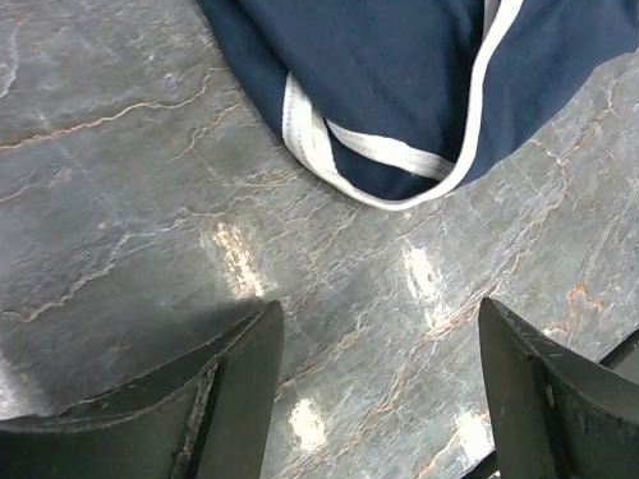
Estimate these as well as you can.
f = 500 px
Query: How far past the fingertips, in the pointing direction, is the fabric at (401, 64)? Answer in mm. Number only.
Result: 76
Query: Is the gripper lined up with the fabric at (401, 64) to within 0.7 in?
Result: Nope.
